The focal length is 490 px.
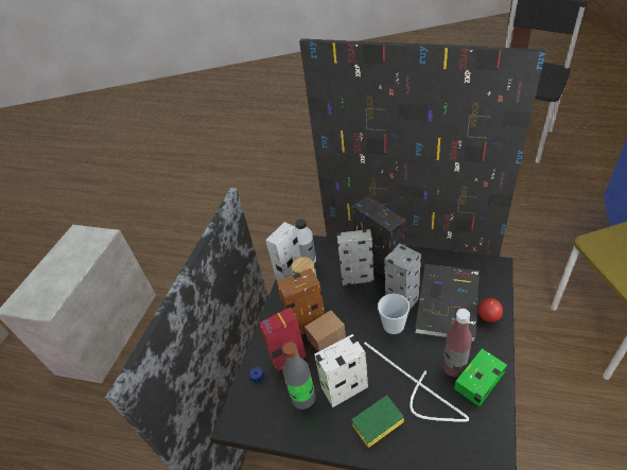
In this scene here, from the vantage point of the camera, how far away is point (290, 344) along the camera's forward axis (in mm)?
1083

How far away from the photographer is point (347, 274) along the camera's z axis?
144.1 centimetres

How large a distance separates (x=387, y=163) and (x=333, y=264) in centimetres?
46.4

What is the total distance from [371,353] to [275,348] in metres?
0.261

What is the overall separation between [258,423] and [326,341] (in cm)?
25.9

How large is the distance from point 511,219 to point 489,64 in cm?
146.0

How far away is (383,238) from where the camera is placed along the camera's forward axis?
4.442 feet

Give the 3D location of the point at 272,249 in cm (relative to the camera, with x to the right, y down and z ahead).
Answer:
(-11.5, 4.3, 141.3)

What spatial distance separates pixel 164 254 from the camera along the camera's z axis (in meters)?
2.792

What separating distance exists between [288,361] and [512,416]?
0.554m

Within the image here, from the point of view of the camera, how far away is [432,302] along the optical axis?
4.468ft

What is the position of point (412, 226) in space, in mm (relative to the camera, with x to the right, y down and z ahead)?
(398, -34, 1949)

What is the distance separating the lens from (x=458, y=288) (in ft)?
4.548

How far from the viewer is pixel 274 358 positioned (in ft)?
4.112

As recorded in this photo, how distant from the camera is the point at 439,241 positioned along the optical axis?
1.966m

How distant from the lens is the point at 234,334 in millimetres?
1714

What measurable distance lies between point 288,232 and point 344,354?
16.74 inches

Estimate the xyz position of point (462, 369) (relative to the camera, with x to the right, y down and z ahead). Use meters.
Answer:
(0.372, 0.338, 1.198)

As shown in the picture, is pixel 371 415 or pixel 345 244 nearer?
pixel 371 415
